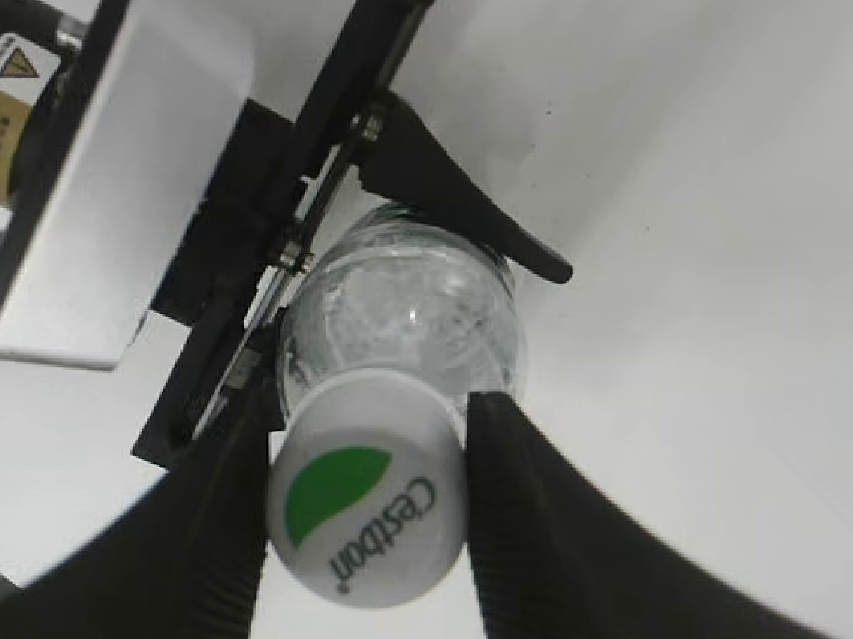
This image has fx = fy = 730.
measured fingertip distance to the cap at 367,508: 0.030 m
